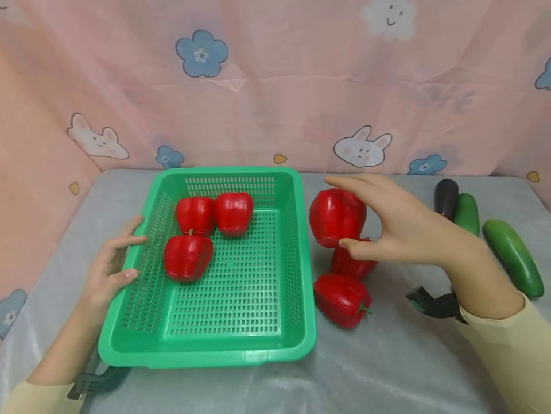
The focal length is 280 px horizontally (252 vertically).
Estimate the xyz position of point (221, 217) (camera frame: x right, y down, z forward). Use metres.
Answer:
(-0.097, 0.021, 0.506)

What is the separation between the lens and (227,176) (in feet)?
1.80

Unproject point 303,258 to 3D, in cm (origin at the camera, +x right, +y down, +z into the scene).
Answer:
(4.1, 8.3, 40.7)

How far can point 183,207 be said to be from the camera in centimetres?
50.5

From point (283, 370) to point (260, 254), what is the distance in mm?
206

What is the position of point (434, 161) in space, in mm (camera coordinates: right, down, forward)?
(363, -115, 623)

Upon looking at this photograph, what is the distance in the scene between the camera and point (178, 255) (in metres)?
0.45

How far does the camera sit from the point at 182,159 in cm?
65.1

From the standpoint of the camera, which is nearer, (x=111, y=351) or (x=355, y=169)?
(x=111, y=351)

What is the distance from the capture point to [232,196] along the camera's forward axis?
1.682 feet

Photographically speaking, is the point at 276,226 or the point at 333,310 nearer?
the point at 333,310

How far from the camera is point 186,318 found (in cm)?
45.6

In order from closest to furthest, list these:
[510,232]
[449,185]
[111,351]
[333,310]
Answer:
[111,351] → [333,310] → [510,232] → [449,185]

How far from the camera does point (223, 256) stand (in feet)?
1.71

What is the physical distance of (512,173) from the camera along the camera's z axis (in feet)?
2.10

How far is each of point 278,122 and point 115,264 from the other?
0.41 metres

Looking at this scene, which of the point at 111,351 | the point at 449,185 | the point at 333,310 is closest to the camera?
the point at 111,351

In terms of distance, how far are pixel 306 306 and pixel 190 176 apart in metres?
0.34

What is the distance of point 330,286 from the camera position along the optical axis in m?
0.43

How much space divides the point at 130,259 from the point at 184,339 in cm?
15.7

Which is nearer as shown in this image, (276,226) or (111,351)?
(111,351)

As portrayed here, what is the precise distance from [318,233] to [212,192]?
10.46 inches

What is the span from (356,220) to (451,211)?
0.31m
